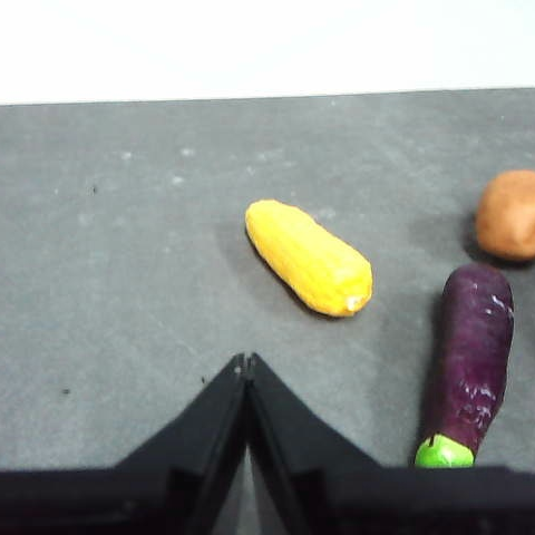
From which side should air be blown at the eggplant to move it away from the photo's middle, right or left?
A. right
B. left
B.
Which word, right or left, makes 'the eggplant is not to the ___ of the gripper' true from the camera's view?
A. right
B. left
B.
